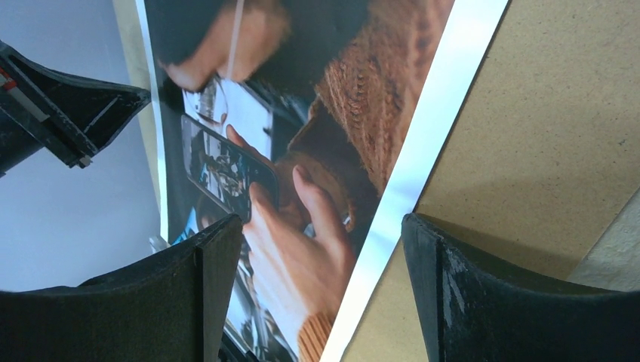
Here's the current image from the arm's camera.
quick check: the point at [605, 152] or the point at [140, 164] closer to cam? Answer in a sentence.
Of the point at [605, 152] and the point at [140, 164], the shallower in depth is the point at [605, 152].
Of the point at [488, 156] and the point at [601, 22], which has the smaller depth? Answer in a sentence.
The point at [488, 156] and the point at [601, 22] differ in depth, and the closer of them is the point at [601, 22].
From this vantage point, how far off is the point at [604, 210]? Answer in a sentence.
The distance between the lens and the point at [604, 210] is 10 cm.
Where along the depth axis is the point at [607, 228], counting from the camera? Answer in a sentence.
The point at [607, 228] lies at roughly 10 cm from the camera.
